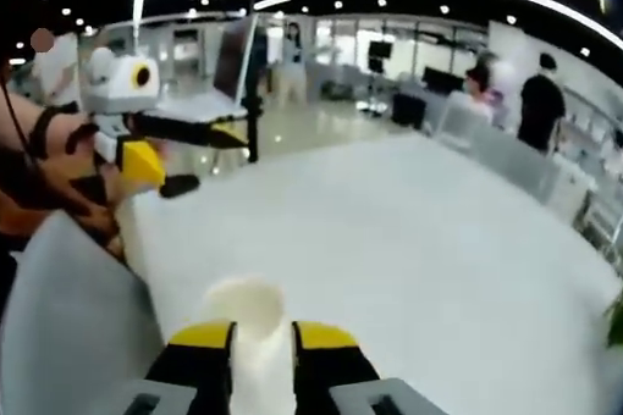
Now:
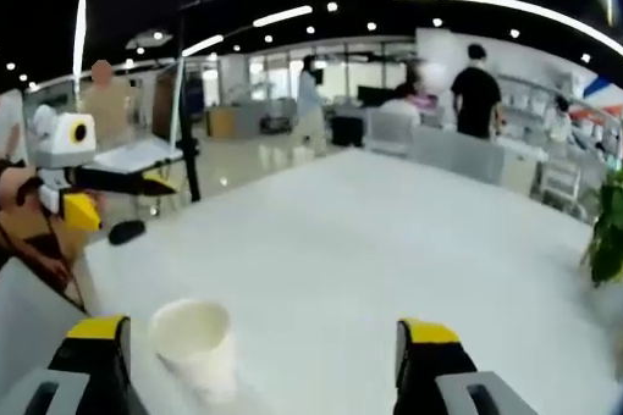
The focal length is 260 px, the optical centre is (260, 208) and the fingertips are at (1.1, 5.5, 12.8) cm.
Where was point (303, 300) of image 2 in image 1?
[351, 287]
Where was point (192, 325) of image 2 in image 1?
[248, 303]
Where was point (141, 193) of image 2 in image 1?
[207, 145]
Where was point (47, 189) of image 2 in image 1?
[103, 136]
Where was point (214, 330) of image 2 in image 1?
[270, 313]
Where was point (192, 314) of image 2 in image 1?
[250, 292]
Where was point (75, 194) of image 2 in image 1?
[135, 142]
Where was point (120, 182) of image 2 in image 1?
[185, 132]
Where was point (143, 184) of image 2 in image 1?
[210, 136]
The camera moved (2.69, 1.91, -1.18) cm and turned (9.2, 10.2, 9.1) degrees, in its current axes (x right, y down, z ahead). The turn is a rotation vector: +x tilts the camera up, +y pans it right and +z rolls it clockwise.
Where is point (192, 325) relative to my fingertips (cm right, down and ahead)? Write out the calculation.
Match in image 1: (248, 303)
Lens distortion: too large to triangulate
Depth by eye ≈ 21.9 cm
Right of the camera ≈ -6.4 cm
Down from the camera ≈ 10.9 cm
From the fingertips = (right, down, depth) - fingertips = (-6.4, 10.9, 21.9) - (1.1, 5.5, 12.8) = (-7.5, 5.4, 9.1) cm
Would closing now pinch that exact spot? no
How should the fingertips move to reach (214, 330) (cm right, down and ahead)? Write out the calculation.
Match in image 1: (270, 313)
Lens distortion: too large to triangulate
Depth by eye ≈ 22.4 cm
Right of the camera ≈ -4.4 cm
Down from the camera ≈ 11.5 cm
From the fingertips = (right, down, depth) - fingertips = (-4.4, 11.5, 22.4) - (1.1, 5.5, 12.8) = (-5.5, 6.0, 9.6) cm
Would closing now pinch that exact spot? no
